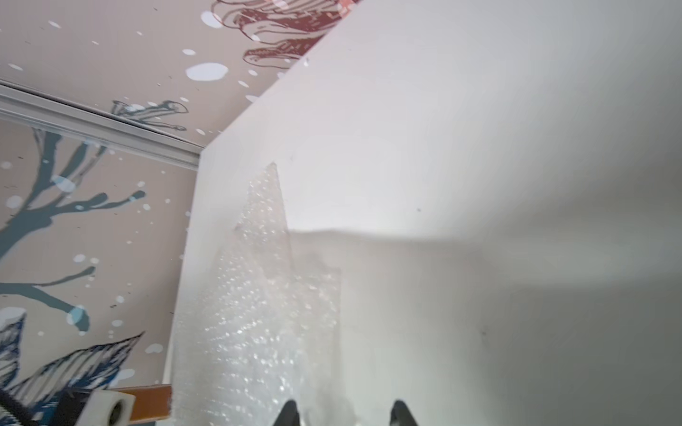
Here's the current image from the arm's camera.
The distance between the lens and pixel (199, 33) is 32.6 cm.
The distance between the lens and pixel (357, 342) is 15.2 cm.
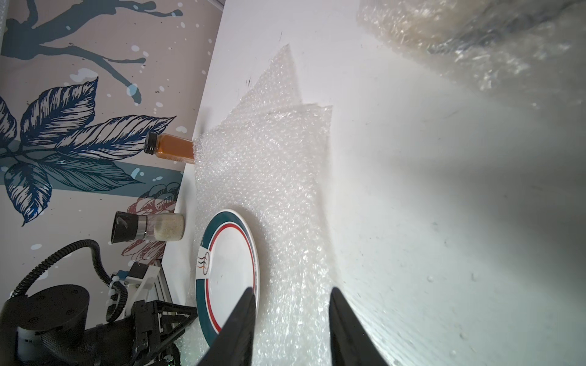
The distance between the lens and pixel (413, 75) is 16.6 cm.
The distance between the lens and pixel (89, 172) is 49.1 cm.
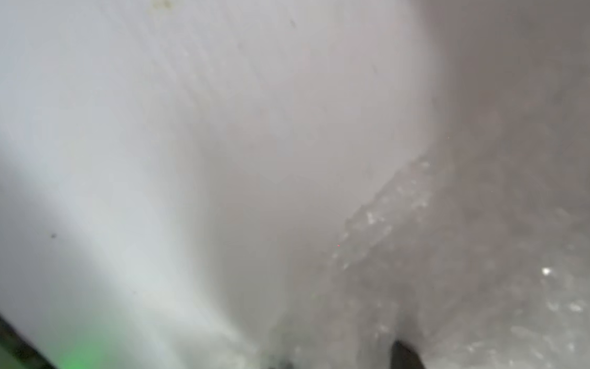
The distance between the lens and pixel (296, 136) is 6.8 cm.
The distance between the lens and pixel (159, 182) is 7.7 cm.
